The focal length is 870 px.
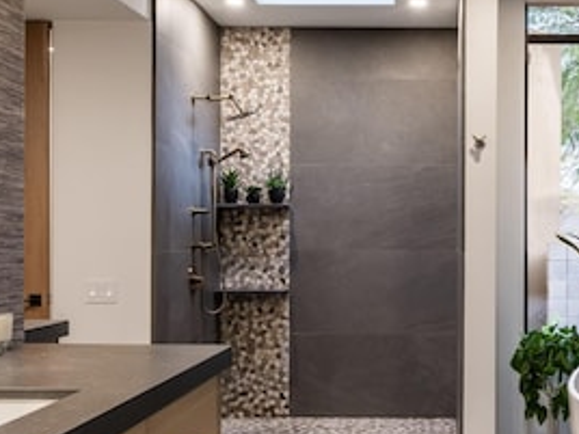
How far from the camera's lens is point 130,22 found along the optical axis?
15.0 ft

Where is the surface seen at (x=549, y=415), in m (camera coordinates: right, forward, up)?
(1.39, 4.47, -1.07)

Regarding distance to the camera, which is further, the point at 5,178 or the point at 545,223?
the point at 545,223

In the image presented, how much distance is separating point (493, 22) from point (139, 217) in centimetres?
207

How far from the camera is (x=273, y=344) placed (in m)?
5.87

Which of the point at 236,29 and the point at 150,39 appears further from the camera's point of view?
the point at 236,29

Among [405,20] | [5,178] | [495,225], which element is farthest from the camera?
[405,20]

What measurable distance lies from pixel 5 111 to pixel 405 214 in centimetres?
335

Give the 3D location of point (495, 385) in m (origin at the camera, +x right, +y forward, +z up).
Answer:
(1.10, 4.50, -0.90)

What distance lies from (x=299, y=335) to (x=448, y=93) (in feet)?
6.21

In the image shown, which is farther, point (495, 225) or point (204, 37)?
point (204, 37)

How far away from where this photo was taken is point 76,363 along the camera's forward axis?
7.07ft

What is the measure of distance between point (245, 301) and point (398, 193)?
1.26 meters

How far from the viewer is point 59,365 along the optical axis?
214cm

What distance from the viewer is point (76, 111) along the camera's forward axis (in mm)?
4651

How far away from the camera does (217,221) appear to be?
232 inches

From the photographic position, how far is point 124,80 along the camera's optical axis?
4600 mm

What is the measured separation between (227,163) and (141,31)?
153 centimetres

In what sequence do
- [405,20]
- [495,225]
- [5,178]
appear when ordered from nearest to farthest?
[5,178] → [495,225] → [405,20]

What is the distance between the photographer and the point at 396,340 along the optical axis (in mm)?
5695

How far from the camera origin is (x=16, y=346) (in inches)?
102

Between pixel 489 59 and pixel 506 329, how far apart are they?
4.88 feet

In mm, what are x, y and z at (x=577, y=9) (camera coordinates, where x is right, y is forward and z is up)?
(1641, 4771, 1191)
